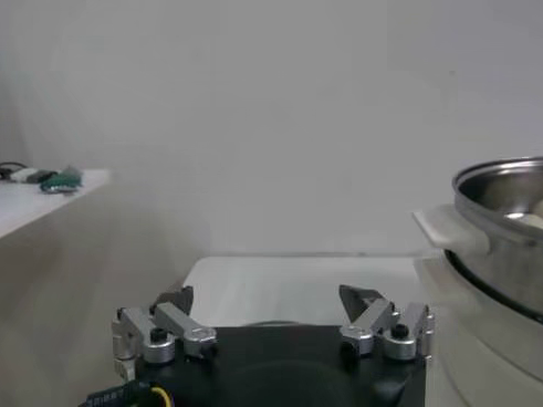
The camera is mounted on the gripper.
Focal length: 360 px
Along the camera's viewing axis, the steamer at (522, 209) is 445 mm out.
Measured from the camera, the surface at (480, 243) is 316 mm away.
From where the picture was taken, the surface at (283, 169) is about 675 mm away.
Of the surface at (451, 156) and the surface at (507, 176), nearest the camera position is the surface at (507, 176).
